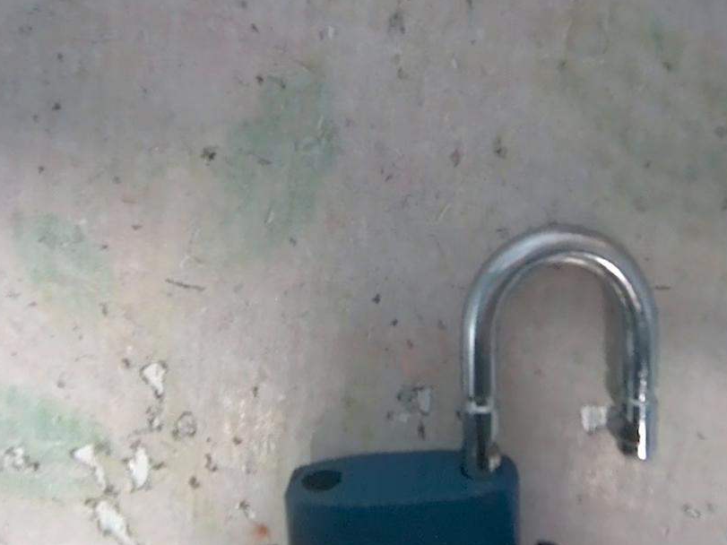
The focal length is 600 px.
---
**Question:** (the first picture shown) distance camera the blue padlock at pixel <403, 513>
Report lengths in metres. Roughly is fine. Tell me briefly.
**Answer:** The blue padlock at pixel <403, 513> lies at roughly 0.09 meters from the camera.

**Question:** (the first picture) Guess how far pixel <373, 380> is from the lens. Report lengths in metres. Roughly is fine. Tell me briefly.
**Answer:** Looking through the camera, pixel <373, 380> is about 0.11 meters away.

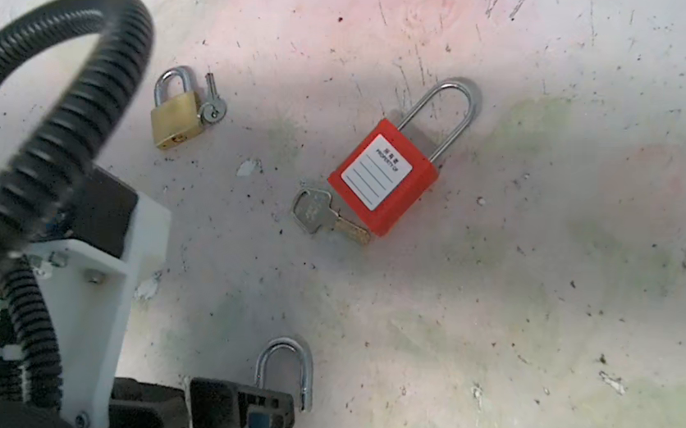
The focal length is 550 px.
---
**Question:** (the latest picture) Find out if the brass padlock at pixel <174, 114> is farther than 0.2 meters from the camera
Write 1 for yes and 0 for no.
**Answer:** 1

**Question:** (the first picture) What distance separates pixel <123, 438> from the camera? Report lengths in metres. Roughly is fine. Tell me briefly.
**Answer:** The z-distance from the camera to pixel <123, 438> is 0.11 meters.

